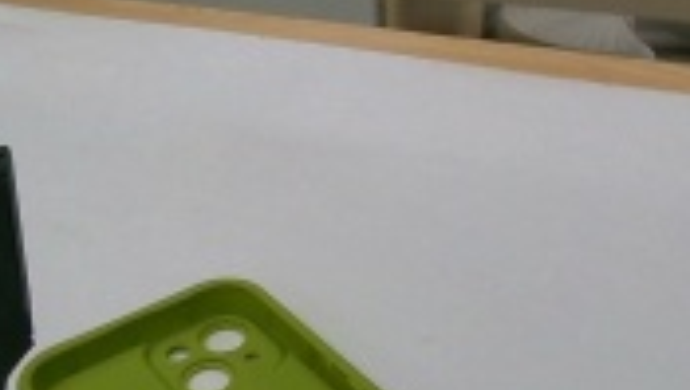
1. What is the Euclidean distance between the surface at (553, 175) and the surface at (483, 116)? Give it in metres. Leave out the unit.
0.062
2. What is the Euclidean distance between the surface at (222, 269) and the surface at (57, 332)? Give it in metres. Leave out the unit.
0.058
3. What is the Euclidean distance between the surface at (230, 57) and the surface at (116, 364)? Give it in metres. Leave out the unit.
0.265
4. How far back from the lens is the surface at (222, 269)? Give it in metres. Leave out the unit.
0.298
